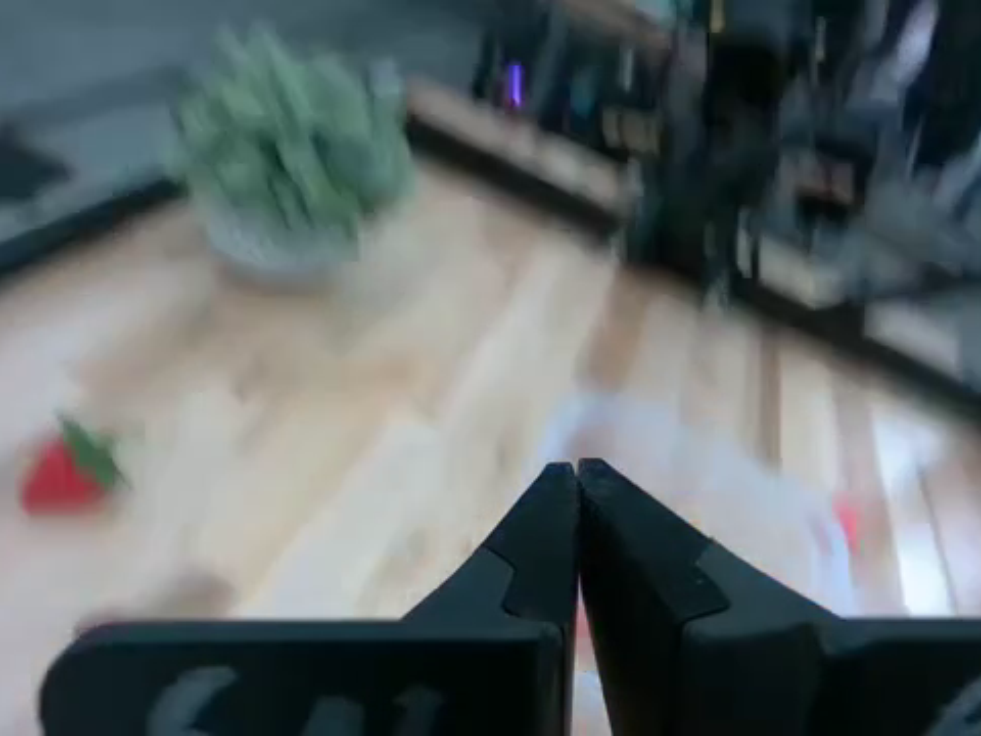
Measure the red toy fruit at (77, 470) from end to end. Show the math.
Real size ~ 3.8 cm
Opposite edges: (55, 511), (96, 438)
Apparent size = sqrt((96 - 55)**2 + (511 - 438)**2) = 84 px
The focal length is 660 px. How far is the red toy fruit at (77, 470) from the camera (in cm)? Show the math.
Distance = focal length * real size / apparent size = 660 * 3.8 / 84 = 29.9 cm
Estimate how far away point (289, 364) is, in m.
0.406
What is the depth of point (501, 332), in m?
0.502
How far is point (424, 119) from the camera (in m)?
0.703
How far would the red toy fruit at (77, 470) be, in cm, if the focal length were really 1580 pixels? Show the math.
Distance = focal length * real size / apparent size = 1580 * 3.8 / 84 = 71.5 cm
